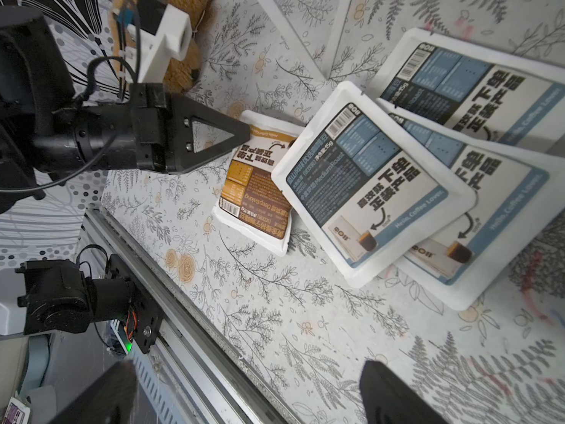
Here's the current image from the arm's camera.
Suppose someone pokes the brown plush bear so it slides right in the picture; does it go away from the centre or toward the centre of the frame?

Toward the centre.

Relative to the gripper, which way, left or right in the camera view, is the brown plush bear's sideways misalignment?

Left.

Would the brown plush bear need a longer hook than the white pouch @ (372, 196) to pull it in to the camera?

Yes.

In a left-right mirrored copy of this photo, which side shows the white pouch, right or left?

Left.

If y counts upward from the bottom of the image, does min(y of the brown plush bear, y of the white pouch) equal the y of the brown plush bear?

No.

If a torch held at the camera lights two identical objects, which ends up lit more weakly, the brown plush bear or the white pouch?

The brown plush bear.

